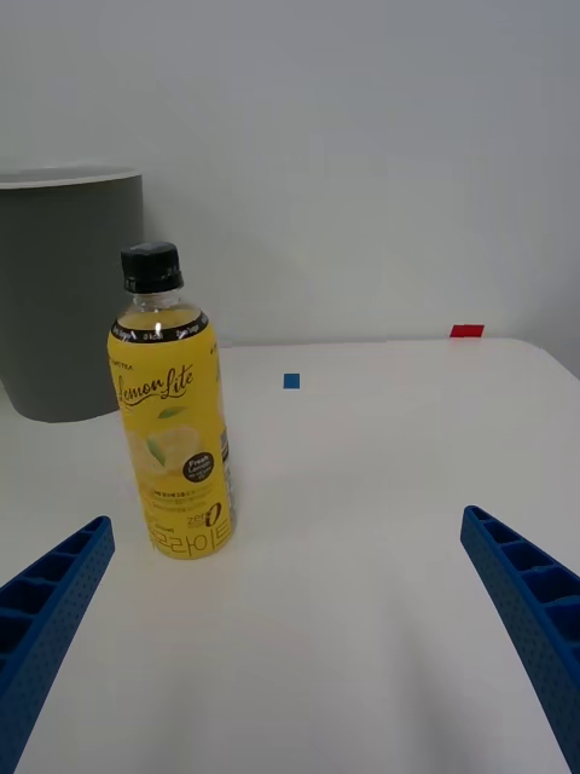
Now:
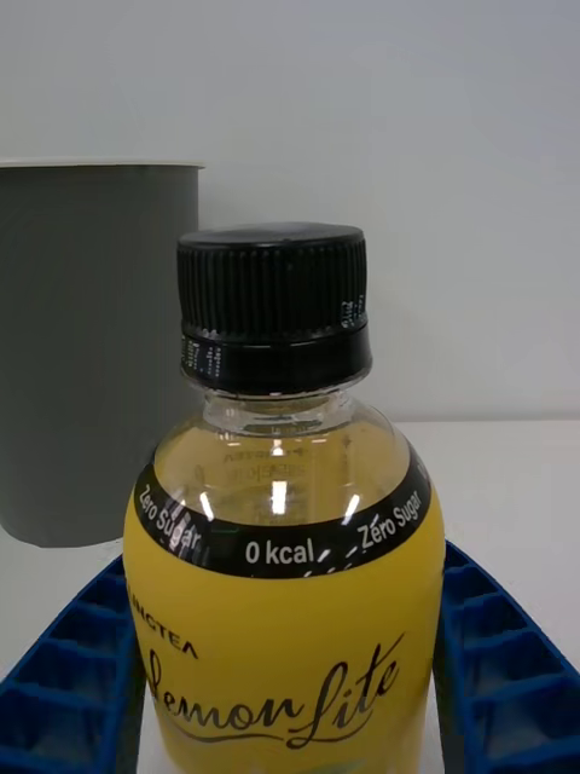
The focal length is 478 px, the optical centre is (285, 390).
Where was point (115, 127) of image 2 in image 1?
[79, 133]
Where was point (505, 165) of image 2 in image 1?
[353, 165]
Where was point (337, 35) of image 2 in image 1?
[234, 75]
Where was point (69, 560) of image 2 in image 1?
[69, 428]
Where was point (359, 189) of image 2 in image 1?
[256, 180]
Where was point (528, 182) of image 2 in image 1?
[370, 176]
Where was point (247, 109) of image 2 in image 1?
[174, 123]
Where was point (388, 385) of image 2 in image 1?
[285, 319]
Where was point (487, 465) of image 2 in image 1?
[345, 369]
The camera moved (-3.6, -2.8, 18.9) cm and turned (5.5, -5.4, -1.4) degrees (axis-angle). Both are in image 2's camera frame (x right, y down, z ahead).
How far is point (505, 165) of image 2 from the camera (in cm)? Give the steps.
In image 1: (353, 165)
Lens distortion: small
Corrected for the turn = (353, 165) rotated by (-5.5, 5.4, 1.4) degrees = (401, 218)
Disparity in x = 401 − 505 = -104 px
Pixels from centre = 401 − 285 = 116 px
Depth = (focal length × move right − pixels from centre × move ahead) / disparity = (478 × (-3.6) − 116 × 18.9) / (-104) = (-1720.8 − 2192.4) / (-104) = -3913.2 / (-104) = 37.6 cm
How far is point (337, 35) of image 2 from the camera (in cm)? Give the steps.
In image 1: (234, 75)
Lens distortion: too large to triangulate
Estimated depth ≈ 33.8 cm
